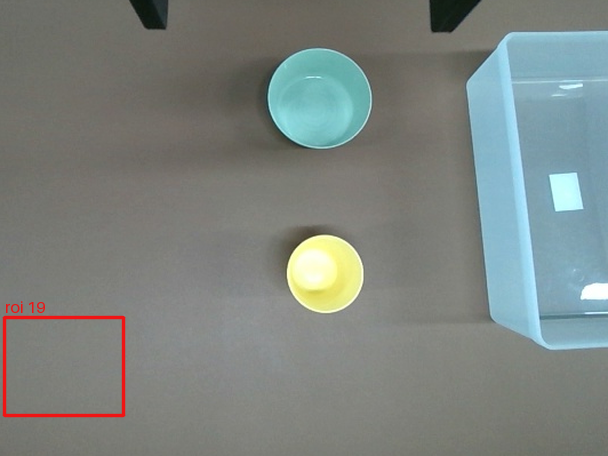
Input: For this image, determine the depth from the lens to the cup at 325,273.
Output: 0.520 m
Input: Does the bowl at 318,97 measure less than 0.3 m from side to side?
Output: yep
